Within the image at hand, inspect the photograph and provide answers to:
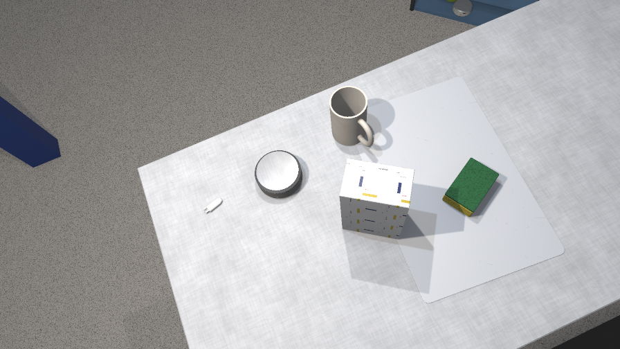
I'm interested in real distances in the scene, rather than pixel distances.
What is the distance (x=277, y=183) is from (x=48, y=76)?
195.5cm

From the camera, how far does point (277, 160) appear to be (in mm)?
797

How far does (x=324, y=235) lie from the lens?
0.77 meters

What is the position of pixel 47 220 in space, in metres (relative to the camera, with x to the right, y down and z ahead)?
(-1.125, 0.197, 1.876)

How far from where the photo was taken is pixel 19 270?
70.78 inches

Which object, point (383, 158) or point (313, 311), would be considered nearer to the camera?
point (313, 311)

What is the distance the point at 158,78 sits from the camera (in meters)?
2.12

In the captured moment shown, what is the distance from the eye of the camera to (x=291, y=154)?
0.80 m

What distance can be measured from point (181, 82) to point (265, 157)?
4.796ft

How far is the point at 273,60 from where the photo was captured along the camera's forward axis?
210.1 centimetres

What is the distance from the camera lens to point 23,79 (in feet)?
7.21

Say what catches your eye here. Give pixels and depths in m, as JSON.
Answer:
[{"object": "sponge", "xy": [470, 187], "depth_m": 0.744}, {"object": "mug", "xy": [351, 126], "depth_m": 0.765}, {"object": "box", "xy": [375, 197], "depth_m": 0.611}, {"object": "can", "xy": [278, 174], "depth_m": 0.786}]

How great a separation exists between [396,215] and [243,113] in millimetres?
1464

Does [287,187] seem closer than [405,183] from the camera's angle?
No

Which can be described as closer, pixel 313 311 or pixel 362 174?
pixel 362 174

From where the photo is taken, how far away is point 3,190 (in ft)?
6.42

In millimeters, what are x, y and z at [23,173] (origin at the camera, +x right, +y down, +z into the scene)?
(-1294, -5, 1980)

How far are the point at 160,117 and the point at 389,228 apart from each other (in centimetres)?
159.9
